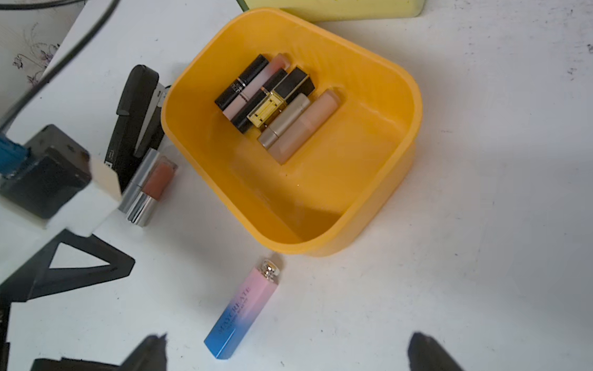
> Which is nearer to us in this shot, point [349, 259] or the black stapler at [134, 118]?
Point [349, 259]
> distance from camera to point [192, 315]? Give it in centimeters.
33.3 centimeters
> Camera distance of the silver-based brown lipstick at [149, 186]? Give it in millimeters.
393 millimeters
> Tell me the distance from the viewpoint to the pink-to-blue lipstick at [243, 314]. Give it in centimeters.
29.6 centimeters
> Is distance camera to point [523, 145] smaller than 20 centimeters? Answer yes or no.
No
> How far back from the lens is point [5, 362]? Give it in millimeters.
184 millimeters
